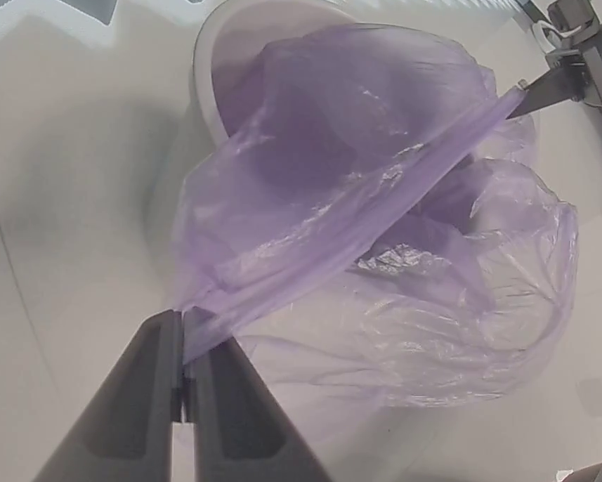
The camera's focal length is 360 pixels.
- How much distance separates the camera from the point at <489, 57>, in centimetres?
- About 115.0 cm.
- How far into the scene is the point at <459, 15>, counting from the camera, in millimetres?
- The depth is 1173 mm.
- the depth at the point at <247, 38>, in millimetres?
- The point at <247, 38> sits about 234 mm away.
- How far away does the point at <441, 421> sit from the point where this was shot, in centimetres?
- Somewhere near 51.3 cm.
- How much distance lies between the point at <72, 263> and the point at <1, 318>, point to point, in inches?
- I'd say 3.4 in.
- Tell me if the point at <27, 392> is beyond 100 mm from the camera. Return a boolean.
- true
